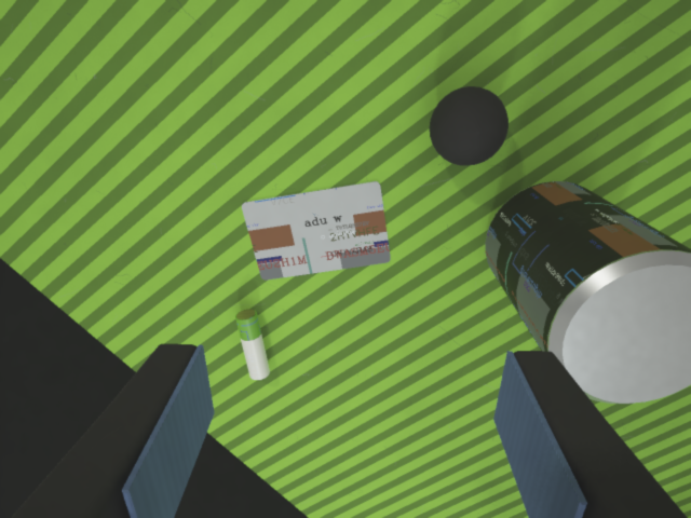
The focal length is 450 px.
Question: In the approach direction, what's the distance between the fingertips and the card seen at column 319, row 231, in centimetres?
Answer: 18.2 cm.

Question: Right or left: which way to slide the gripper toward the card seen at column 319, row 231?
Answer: Left.

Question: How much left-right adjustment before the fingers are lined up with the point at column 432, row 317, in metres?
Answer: 0.053 m to the right.

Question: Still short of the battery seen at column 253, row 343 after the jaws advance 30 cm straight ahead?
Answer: No.

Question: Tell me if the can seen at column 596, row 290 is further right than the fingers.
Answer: Yes.

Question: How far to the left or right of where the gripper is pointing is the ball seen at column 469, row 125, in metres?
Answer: 0.054 m to the right.

